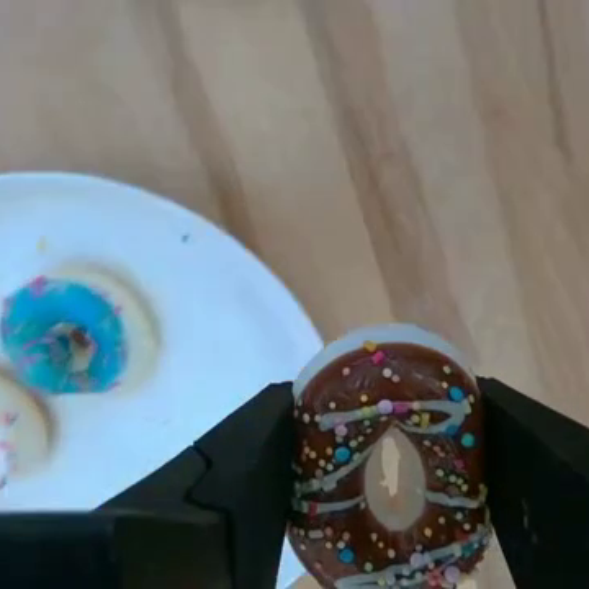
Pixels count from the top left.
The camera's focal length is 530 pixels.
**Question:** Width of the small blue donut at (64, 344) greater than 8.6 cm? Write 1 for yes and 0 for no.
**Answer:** 0

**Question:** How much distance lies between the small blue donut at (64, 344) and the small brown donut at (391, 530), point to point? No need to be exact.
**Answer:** 14 cm

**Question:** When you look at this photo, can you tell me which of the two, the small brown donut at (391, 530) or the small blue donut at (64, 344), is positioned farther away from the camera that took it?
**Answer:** the small blue donut

